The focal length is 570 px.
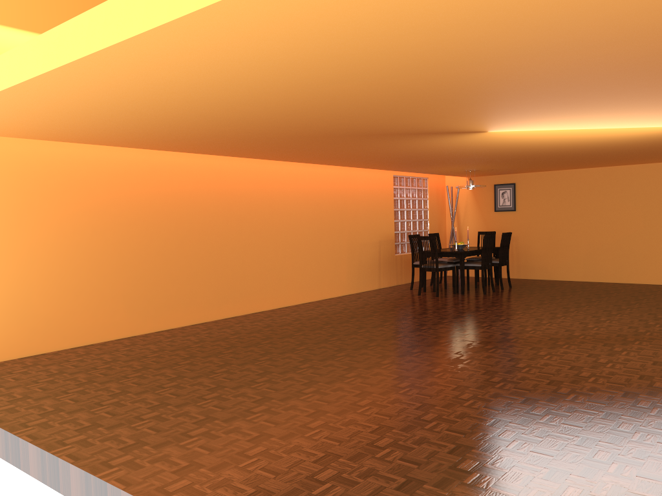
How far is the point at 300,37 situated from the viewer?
6.91 ft

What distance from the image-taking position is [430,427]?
284 cm

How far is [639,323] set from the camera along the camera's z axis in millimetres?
5340

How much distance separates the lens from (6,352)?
4.56 meters

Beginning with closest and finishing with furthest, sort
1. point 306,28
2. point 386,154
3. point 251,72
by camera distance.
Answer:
point 306,28 → point 251,72 → point 386,154

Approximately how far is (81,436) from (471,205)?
807cm

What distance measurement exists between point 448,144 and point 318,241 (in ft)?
8.62

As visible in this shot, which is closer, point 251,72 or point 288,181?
point 251,72

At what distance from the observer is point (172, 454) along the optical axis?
2.60 metres

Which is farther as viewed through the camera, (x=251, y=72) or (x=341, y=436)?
(x=341, y=436)

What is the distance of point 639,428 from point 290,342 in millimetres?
2851

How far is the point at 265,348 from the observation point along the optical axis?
4.74 meters

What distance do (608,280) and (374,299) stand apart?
12.2 feet

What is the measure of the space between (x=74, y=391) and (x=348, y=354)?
1928 millimetres

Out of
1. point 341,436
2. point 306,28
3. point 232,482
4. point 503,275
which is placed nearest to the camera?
point 306,28

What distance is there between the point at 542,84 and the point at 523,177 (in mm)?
6584

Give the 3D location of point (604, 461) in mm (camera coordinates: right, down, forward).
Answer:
(1143, 892, 2394)

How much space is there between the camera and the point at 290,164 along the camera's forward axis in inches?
279

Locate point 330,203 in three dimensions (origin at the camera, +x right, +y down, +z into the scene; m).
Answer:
(-0.01, -0.59, 7.67)

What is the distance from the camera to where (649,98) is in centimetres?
343

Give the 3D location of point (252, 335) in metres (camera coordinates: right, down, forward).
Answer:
(-0.73, 0.81, 5.30)

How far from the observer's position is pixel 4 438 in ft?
9.79

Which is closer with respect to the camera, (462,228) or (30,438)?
(30,438)
